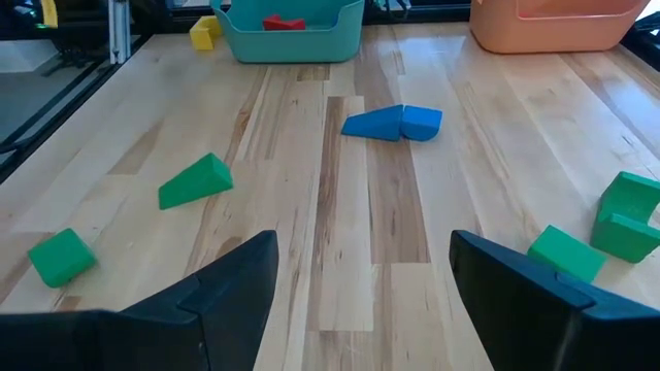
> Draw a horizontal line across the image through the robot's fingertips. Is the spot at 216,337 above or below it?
Below.
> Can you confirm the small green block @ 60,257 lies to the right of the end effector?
No.
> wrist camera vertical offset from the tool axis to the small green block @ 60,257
7.5 centimetres down.
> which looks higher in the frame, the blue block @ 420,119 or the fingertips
The blue block @ 420,119.
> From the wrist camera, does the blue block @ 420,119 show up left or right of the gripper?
Right.
